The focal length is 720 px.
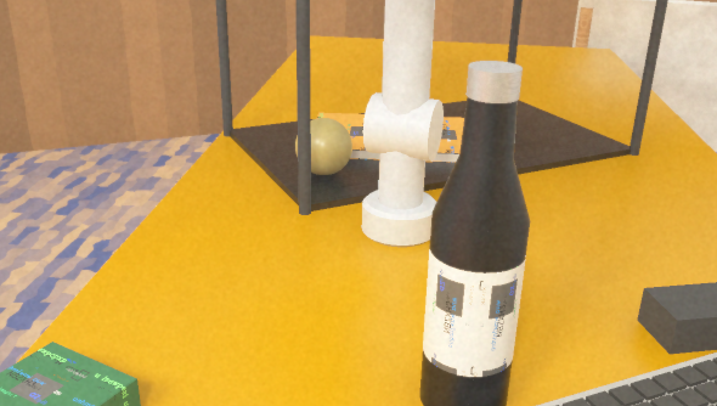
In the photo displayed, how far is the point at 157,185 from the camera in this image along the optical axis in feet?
9.00

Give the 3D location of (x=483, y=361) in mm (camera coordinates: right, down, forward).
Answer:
(78, 99, 452)

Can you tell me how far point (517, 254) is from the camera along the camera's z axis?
1.409 feet

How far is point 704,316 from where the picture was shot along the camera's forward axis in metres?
0.54

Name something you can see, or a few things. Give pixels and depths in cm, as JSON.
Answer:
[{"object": "block", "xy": [713, 315], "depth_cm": 54.6}, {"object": "ball", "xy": [328, 146], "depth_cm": 81.2}]

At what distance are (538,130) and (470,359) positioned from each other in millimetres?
636

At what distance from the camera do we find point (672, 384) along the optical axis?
1.607ft

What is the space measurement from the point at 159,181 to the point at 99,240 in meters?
0.50

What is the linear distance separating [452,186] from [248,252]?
31.3 centimetres

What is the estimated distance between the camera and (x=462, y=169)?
1.385 ft

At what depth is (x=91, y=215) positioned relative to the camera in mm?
2486

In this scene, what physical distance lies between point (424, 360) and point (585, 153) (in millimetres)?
551

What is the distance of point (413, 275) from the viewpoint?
65.5 centimetres

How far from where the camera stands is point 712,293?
22.65 inches

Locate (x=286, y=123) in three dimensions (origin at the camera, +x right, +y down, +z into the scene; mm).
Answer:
(-103, -113, 1032)
